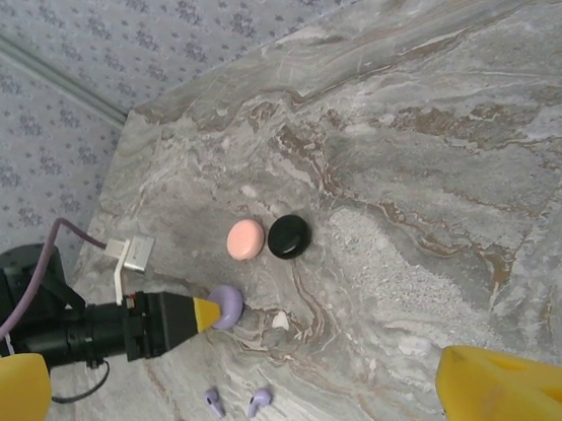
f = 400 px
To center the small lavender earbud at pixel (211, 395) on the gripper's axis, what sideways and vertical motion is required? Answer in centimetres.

The sideways and vertical offset from the gripper's axis to the small lavender earbud at pixel (211, 395) is 2.9 cm left and 27.5 cm down.

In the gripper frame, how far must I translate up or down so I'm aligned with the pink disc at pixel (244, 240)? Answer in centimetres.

The gripper's vertical error to the pink disc at pixel (244, 240), expressed in its own frame, is 14.6 cm down.

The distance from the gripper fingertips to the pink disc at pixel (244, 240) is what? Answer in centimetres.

Right now, the pink disc at pixel (244, 240) is 36.3 cm from the gripper tips.

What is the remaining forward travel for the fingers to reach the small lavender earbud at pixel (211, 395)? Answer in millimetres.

The small lavender earbud at pixel (211, 395) lies ahead of the gripper tips, along the gripper axis, by 229 mm.

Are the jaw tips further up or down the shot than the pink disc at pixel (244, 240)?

In the shot, the jaw tips appear further down.

